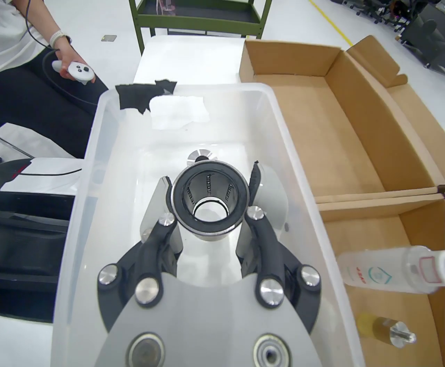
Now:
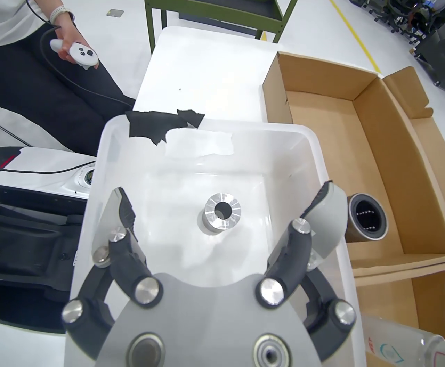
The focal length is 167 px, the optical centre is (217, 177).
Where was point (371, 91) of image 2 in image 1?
[338, 64]
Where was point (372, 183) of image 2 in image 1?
[349, 142]
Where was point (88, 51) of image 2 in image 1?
[84, 68]
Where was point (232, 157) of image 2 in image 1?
[211, 125]
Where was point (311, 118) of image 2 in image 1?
[285, 94]
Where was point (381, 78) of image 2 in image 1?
[345, 51]
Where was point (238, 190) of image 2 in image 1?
[222, 157]
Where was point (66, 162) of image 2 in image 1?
[74, 166]
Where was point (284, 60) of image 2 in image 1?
[252, 46]
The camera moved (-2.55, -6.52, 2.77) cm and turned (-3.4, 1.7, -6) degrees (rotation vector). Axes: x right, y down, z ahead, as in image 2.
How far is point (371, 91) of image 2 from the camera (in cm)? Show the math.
Same point in image 1: (338, 64)
Lens distortion: too large to triangulate
Depth ~ 29.2 cm
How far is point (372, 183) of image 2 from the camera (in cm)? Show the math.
Same point in image 1: (349, 142)
Lens distortion: too large to triangulate
Depth ~ 26.2 cm
